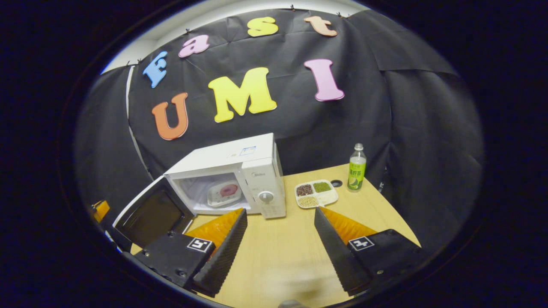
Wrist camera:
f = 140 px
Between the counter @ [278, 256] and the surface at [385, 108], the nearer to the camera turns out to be the counter @ [278, 256].
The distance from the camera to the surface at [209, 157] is 0.466m.
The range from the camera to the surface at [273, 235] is 0.367m.
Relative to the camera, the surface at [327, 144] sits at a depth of 0.741m.
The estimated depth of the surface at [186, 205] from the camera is 0.438m.
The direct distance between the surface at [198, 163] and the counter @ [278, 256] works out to 0.421m.
